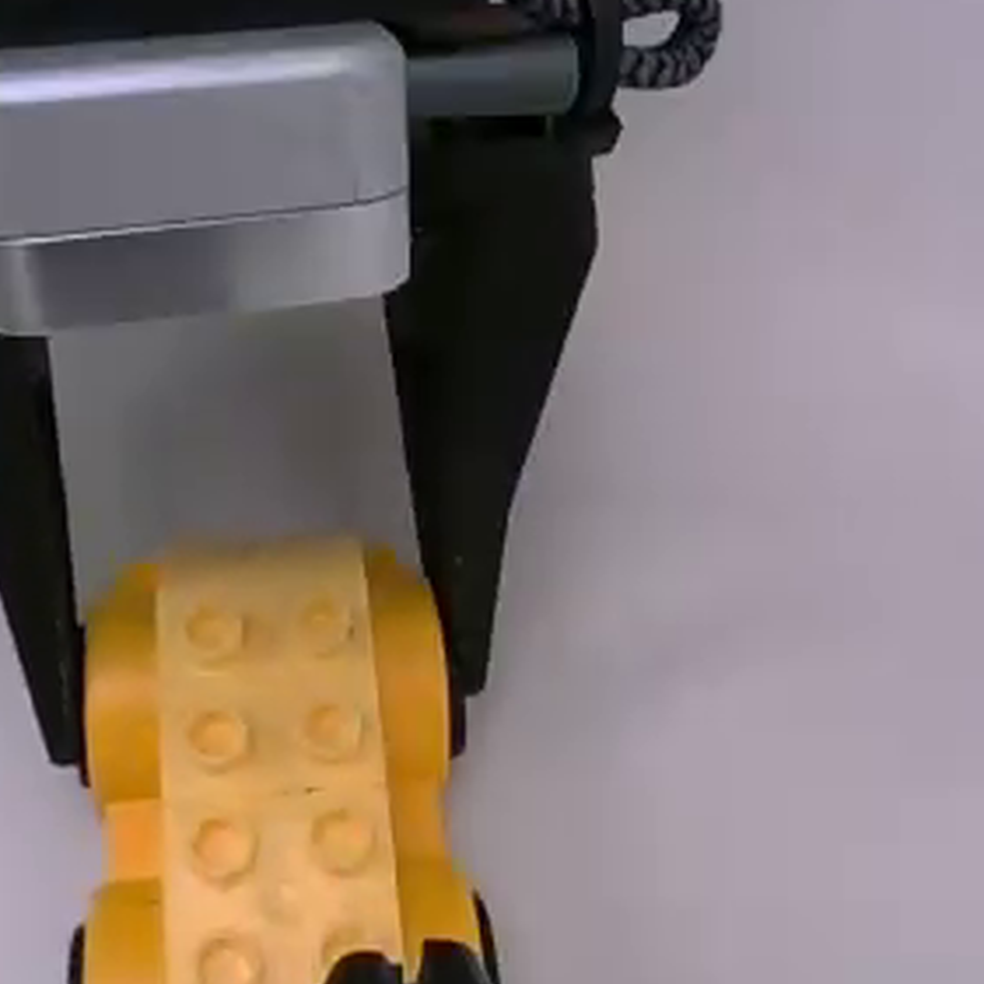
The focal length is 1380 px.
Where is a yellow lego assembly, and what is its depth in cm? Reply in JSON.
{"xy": [267, 684], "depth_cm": 19.8}
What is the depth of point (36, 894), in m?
0.221
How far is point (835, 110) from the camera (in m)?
0.306
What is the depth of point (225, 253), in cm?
12.4
